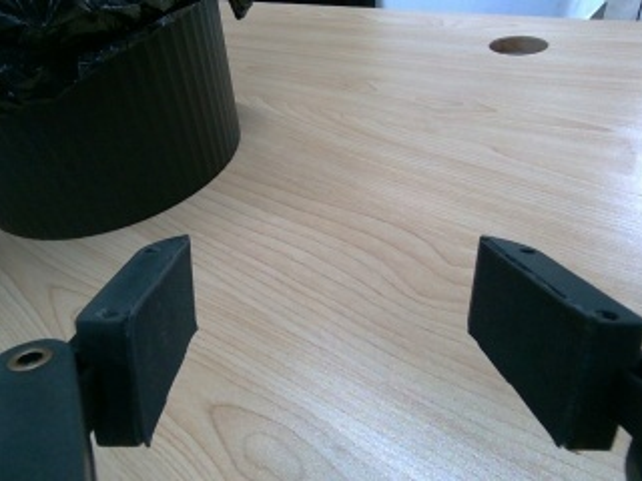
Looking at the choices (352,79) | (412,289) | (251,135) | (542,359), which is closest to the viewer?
(542,359)

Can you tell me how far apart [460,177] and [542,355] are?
200 millimetres

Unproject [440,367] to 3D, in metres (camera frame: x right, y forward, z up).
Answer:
(0.047, 0.177, -0.051)

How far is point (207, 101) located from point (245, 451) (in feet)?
0.665

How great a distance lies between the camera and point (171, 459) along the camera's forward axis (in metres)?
0.157

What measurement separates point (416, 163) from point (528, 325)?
0.211 meters

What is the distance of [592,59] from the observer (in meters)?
0.372

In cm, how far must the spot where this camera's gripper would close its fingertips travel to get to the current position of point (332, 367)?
8.2

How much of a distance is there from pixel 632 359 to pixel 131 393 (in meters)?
0.079

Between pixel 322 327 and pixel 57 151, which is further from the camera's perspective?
pixel 57 151

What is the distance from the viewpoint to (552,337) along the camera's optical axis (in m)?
0.078

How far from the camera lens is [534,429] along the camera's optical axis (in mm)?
157

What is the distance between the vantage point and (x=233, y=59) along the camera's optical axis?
1.542ft

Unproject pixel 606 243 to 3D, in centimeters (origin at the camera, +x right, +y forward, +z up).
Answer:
(13.7, 21.7, -0.1)

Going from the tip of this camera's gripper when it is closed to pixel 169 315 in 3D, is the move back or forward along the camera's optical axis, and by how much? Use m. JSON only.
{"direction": "back", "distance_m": 0.029}

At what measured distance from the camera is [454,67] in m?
0.390

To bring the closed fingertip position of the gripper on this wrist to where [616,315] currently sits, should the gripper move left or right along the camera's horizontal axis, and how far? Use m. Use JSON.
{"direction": "right", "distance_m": 0.045}

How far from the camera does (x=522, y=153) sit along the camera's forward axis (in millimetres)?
280

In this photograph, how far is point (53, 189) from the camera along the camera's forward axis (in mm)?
234

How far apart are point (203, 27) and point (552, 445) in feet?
0.854

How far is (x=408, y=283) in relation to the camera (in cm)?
21.1

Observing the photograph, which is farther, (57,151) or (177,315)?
(57,151)

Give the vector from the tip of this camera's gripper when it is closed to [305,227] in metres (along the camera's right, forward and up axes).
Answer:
(-0.011, 0.134, 0.014)

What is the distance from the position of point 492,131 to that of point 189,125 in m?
0.201

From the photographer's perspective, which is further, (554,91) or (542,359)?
(554,91)

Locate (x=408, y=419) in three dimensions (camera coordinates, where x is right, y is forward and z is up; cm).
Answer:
(3.2, 16.3, -6.6)

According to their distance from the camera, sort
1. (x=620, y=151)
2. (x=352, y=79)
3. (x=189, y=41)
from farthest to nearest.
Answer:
1. (x=352, y=79)
2. (x=620, y=151)
3. (x=189, y=41)
